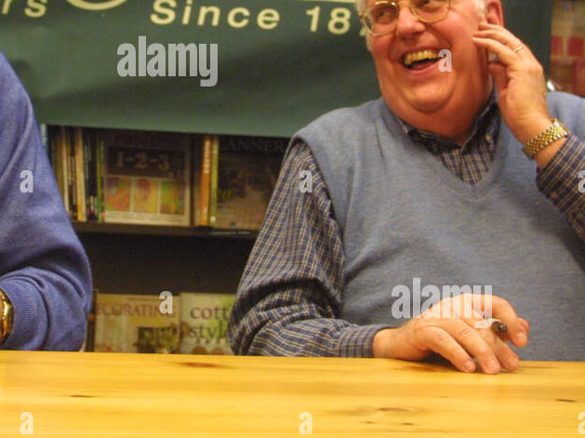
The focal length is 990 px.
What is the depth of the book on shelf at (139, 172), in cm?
266.6
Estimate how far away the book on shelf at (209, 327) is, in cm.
264.8
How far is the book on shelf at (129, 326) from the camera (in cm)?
262.9
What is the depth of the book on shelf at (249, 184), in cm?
273.8
